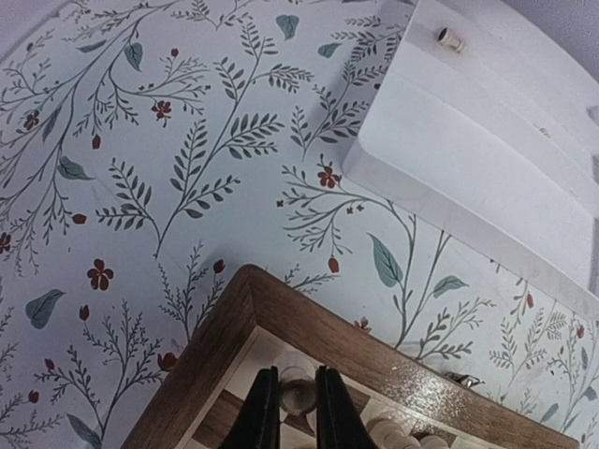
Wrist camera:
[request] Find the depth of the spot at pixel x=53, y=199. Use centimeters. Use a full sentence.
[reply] The spot at pixel x=53, y=199 has a depth from the camera of 15.7 centimeters.
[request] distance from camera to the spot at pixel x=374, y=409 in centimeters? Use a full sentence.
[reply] The scene depth at the spot at pixel x=374, y=409 is 13.0 centimeters.
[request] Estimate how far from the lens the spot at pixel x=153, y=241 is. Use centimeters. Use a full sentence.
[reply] In camera coordinates, the spot at pixel x=153, y=241 has a depth of 16.1 centimeters.
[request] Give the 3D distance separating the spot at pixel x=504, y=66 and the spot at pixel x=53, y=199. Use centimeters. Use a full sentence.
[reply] Taking depth into account, the spot at pixel x=504, y=66 and the spot at pixel x=53, y=199 are 37.6 centimeters apart.
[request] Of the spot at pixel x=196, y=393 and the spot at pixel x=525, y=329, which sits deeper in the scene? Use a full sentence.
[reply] In terms of distance to the camera, between the spot at pixel x=196, y=393 and the spot at pixel x=525, y=329 the larger belongs to the spot at pixel x=525, y=329.
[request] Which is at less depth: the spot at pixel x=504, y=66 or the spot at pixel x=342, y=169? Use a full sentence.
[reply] Of the spot at pixel x=504, y=66 and the spot at pixel x=342, y=169, the shallower in depth is the spot at pixel x=342, y=169.
